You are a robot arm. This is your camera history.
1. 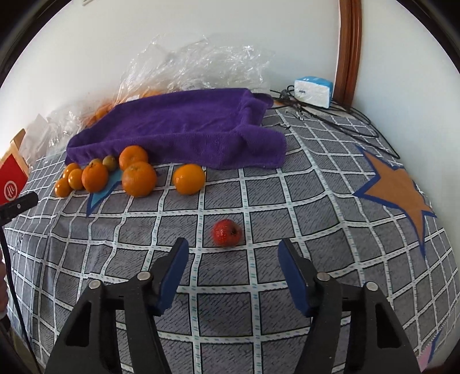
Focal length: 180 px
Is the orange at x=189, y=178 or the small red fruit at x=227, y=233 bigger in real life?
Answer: the orange
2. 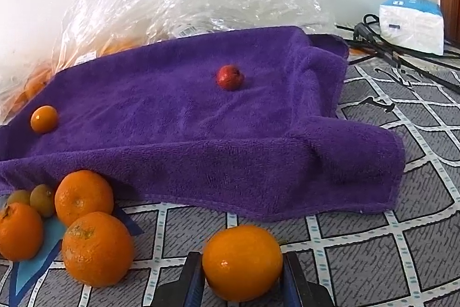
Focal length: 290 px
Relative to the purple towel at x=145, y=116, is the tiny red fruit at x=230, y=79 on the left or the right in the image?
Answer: right
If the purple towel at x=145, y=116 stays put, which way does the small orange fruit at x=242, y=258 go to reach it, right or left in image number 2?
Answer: left
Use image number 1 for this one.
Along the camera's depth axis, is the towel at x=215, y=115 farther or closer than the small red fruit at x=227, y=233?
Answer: farther
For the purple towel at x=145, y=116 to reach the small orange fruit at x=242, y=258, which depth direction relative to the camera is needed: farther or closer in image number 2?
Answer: closer
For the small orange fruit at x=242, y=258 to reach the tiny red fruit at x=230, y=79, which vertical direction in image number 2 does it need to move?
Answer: up
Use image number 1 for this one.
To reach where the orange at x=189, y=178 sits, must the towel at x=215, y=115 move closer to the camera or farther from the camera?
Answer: closer
